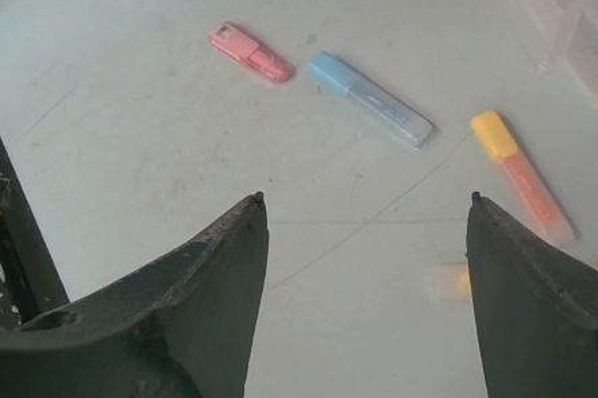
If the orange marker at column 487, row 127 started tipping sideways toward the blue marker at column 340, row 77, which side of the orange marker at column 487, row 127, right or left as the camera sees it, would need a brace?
Left.
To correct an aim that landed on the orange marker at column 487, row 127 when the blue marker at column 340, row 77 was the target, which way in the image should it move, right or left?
Left.
